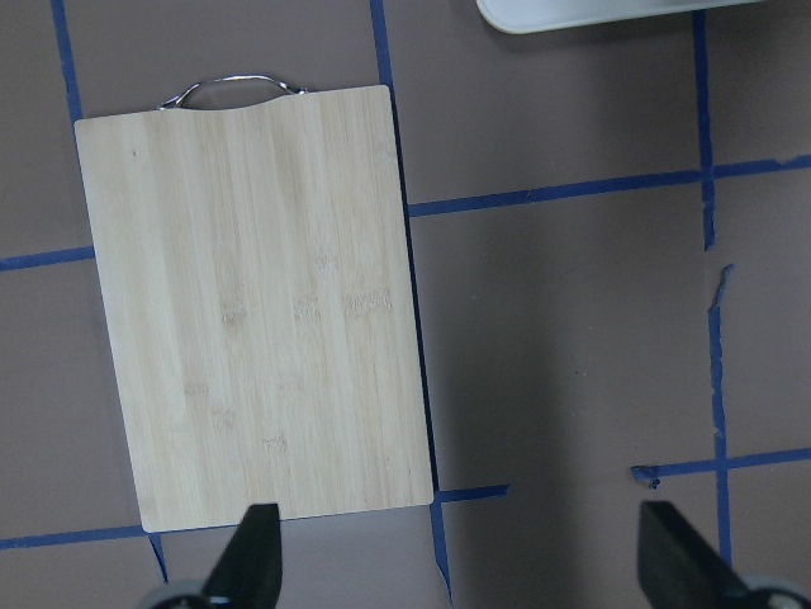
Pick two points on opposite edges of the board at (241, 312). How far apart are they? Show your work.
Physical size ≈ 24.2 cm
Endpoints: (108, 328), (411, 293)
Apparent size = √((411 − 108)² + (328 − 293)²) = 305 px
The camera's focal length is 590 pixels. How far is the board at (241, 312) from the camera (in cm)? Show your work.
Depth = focal length × physical size / apparent size = 590 × 24.2 / 305 = 46.8 cm
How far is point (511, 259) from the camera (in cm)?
46.8
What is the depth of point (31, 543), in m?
0.502
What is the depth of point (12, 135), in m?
0.457
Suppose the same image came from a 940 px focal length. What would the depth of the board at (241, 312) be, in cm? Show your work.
Depth = focal length × physical size / apparent size = 940 × 24.2 / 305 = 74.6 cm
